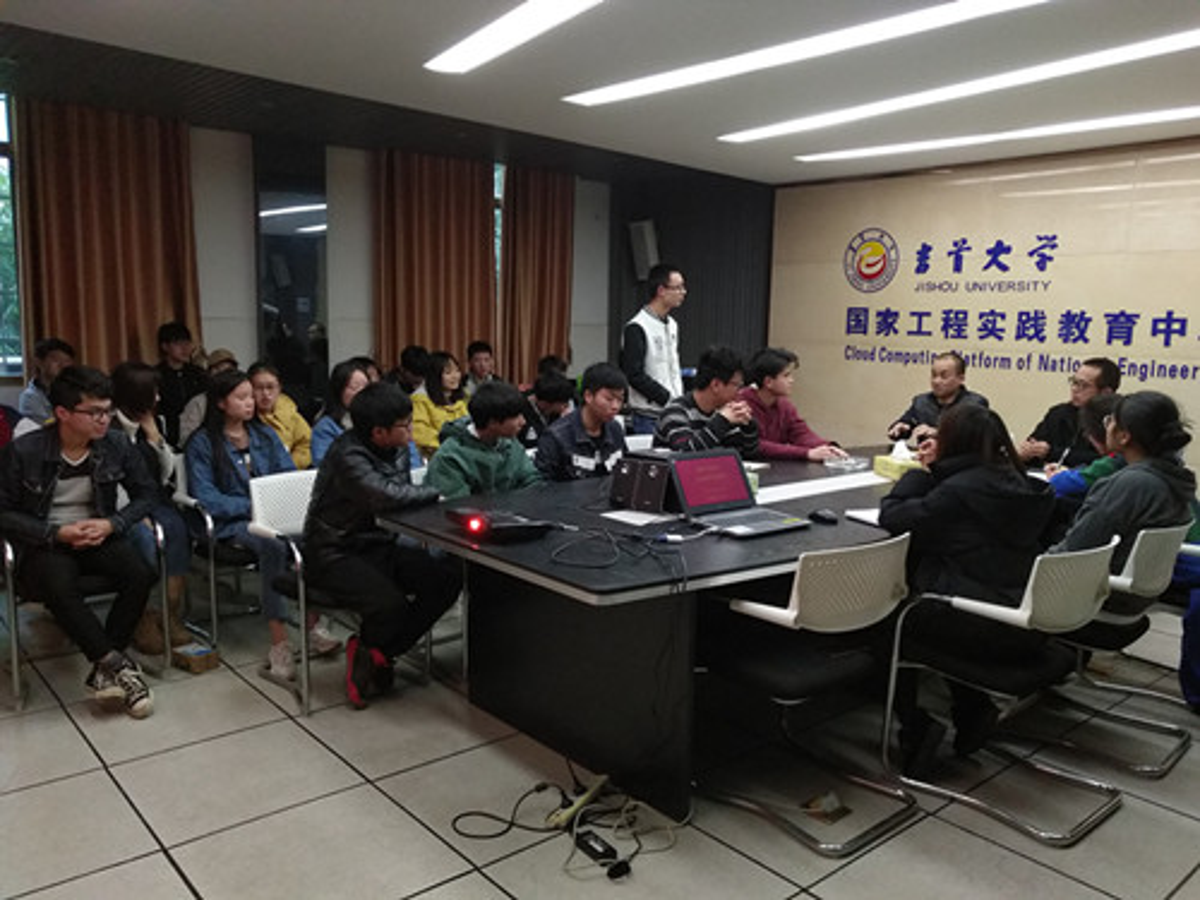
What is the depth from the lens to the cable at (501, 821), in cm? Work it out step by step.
Edge pixels: (453, 816), (565, 806)
Actual size parallel to the image plane ≈ 32.5 cm
Size in pixels = sqrt((565 - 453)^2 + (816 - 806)^2) = 112 px
Focal length ≈ 940 px
Distance from the camera = focal length * actual size / size in pixels = 940 * 32.5 / 112 = 272.8 cm
